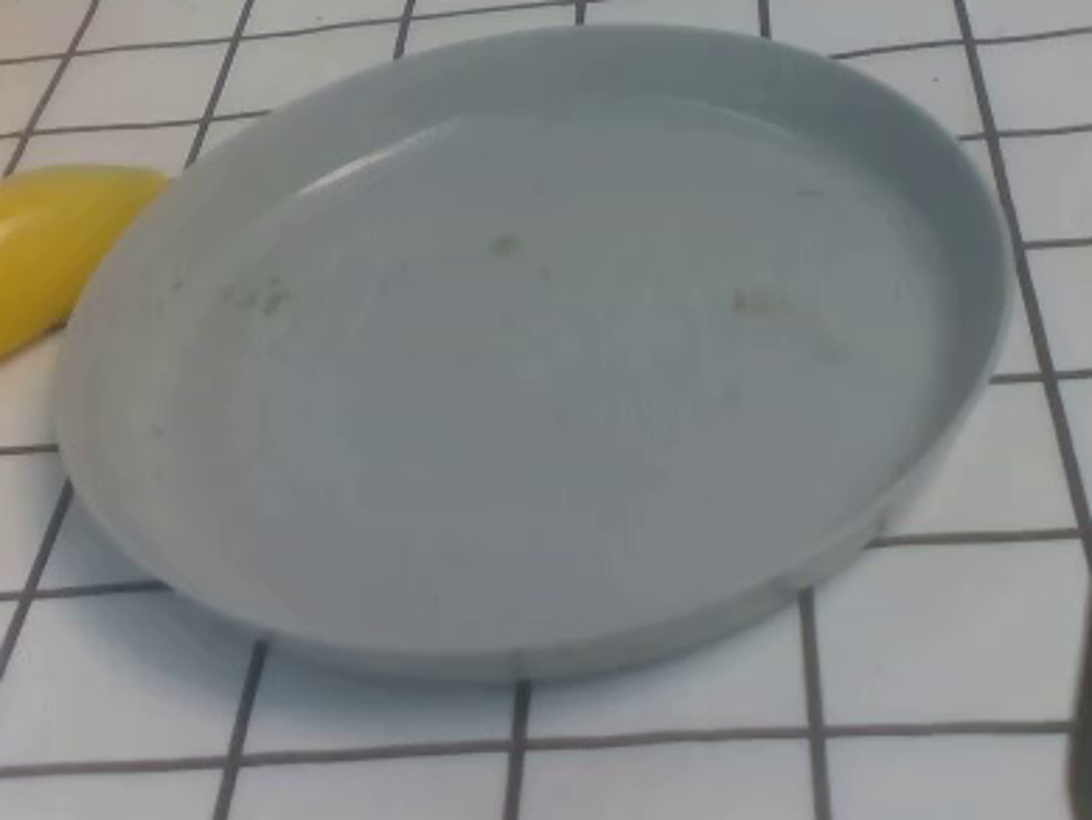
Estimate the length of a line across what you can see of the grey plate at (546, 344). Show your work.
True size ≈ 18.7 cm
Edges: (63, 353), (992, 353)
Apparent size = 992 − 63 = 929 px
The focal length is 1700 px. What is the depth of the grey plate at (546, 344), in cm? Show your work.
Depth = focal length × true size / apparent size = 1700 × 18.7 / 929 = 34.2 cm
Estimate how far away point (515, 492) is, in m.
0.326
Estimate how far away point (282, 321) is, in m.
0.376
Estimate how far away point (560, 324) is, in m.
0.362
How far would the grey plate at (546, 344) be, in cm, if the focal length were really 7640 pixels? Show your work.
Depth = focal length × true size / apparent size = 7640 × 18.7 / 929 = 153.8 cm
